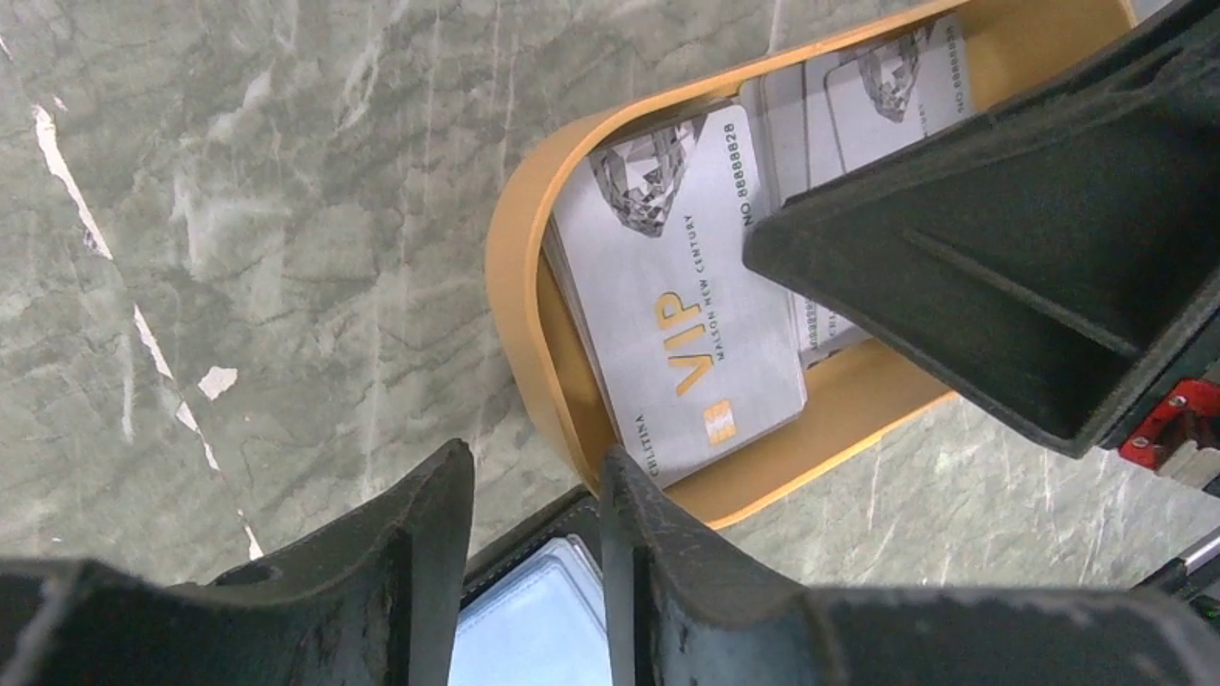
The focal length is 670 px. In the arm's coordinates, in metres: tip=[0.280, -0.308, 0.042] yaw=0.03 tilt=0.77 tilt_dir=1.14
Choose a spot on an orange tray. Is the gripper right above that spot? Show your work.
Orange tray: at (1030, 37)
Spot straight below the gripper: (487, 414)
Error right in the picture: about 0.150 m
Error up in the picture: about 0.103 m
Picture right, in the arm's axes = (cos(yaw), sin(yaw)) = (cos(0.03), sin(0.03)) = (1.000, 0.030)
Picture up, in the arm's axes = (-sin(yaw), cos(yaw)) = (-0.030, 1.000)
Move = error right * picture right + error up * picture up = 0.150 * (1.000, 0.030) + 0.103 * (-0.030, 1.000) = (0.147, 0.107) m
Goal = tip + move = (0.280, -0.308) + (0.147, 0.107) = (0.427, -0.201) m
Length of the move = sqrt(0.147^2 + 0.107^2) = 0.182 m
Lined up (within 0.02 m)? 0.182 >= 0.02, so no
